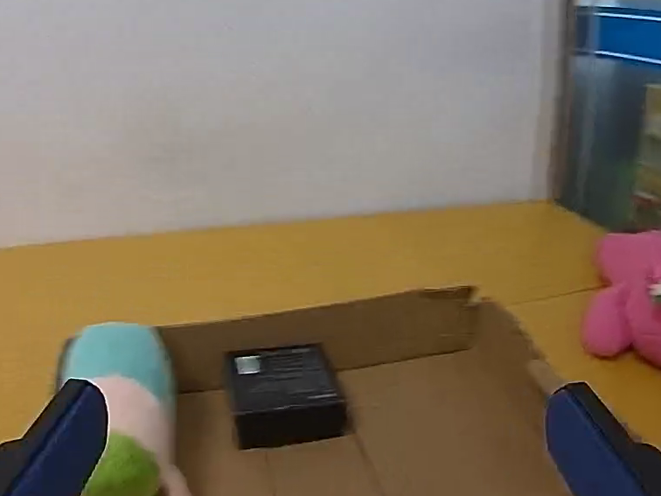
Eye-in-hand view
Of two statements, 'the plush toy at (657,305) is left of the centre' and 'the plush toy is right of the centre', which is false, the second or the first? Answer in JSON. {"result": "the first"}
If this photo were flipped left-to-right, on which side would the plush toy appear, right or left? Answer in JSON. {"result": "left"}
